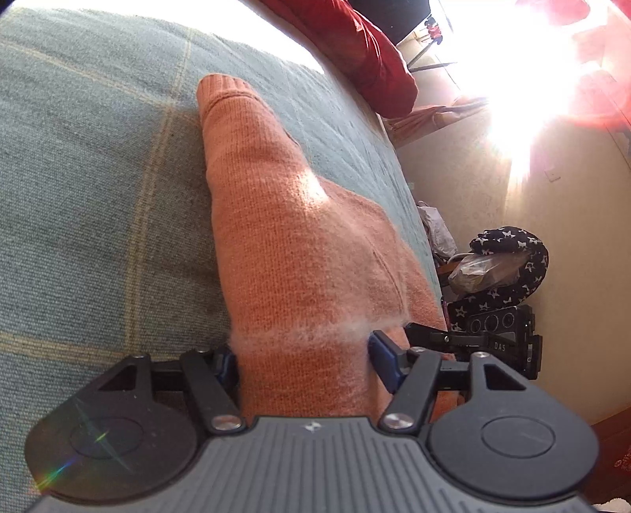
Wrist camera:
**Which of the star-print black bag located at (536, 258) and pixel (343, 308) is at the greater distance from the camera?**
The star-print black bag located at (536, 258) is deeper.

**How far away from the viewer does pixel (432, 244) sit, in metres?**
It's 1.284 m away.

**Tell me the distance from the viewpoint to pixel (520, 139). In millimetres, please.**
Approximately 1395 mm.

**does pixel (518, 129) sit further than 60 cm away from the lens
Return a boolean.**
True

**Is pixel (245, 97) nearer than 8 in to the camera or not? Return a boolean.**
True

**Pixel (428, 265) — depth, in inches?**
Pixel (428, 265) sits about 25.0 in away.

